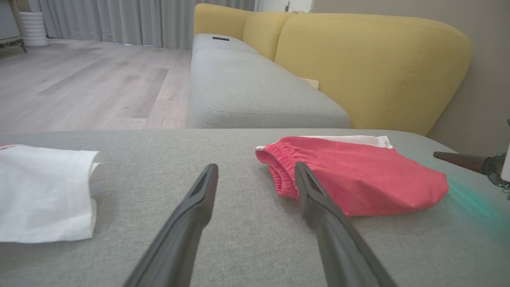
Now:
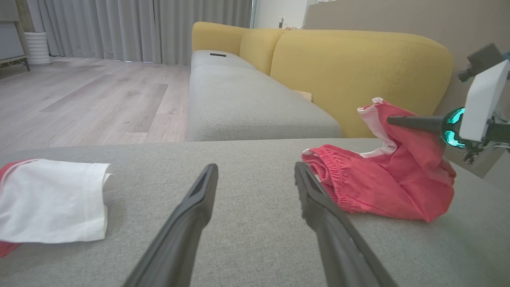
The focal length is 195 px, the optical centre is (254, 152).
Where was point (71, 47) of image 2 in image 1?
[68, 28]
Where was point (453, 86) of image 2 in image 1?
[469, 76]
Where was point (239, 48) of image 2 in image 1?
[242, 32]
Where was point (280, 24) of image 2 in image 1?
[287, 8]
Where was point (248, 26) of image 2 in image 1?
[252, 9]
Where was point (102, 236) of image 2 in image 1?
[90, 235]
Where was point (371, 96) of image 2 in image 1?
[383, 85]
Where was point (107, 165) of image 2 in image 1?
[95, 153]
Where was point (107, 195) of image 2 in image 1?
[97, 187]
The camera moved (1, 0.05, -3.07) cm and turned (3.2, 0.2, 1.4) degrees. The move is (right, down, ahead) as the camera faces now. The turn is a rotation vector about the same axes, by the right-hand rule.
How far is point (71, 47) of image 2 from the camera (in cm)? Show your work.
Match in image 1: (68, 28)
Lens distortion: too large to triangulate
Estimated depth: about 280.7 cm
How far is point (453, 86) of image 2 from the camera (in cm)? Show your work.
Match in image 1: (469, 76)
Lens distortion: too large to triangulate
Estimated depth: about 69.4 cm
